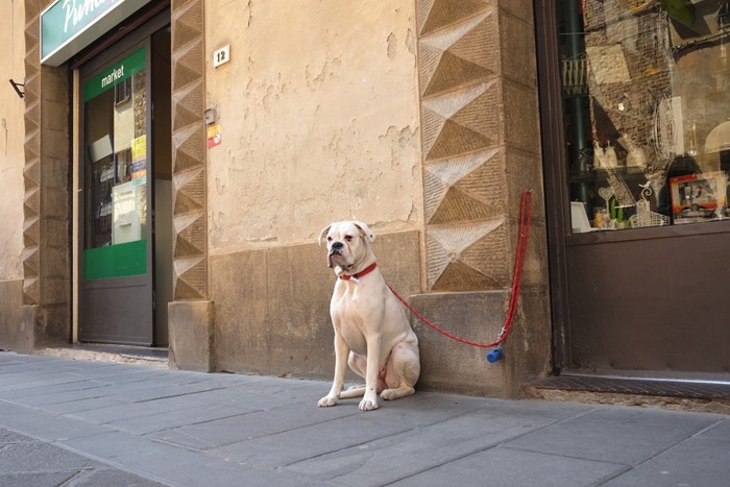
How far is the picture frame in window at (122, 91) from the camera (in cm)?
905.5
